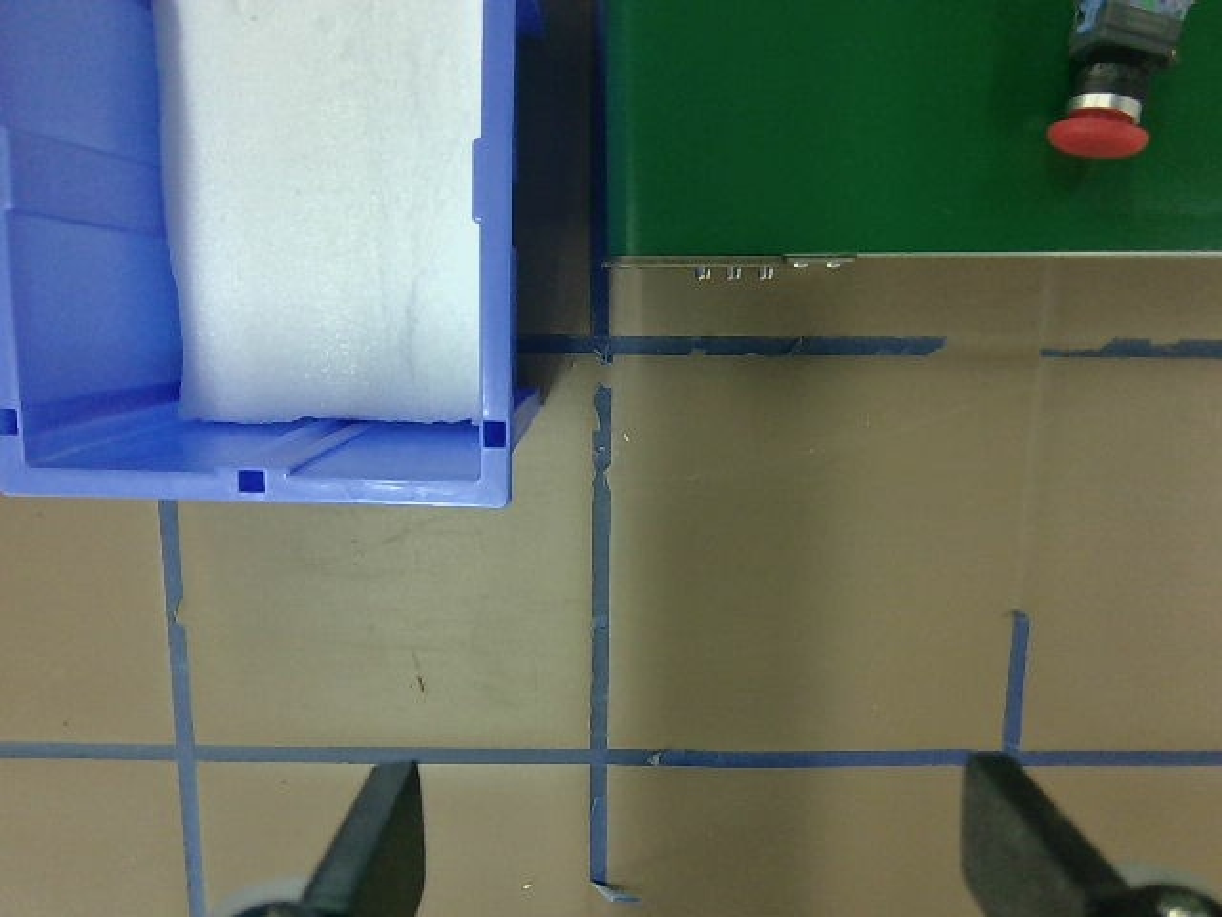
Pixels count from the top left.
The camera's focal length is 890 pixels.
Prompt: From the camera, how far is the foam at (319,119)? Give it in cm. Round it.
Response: Depth: 43 cm.

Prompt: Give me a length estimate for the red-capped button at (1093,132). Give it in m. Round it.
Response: That's around 0.04 m.

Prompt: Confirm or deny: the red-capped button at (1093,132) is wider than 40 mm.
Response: No

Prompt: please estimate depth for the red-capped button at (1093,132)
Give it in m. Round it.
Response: Estimated at 0.38 m.

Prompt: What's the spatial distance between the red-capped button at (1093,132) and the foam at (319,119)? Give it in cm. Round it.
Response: It comes to 35 cm.

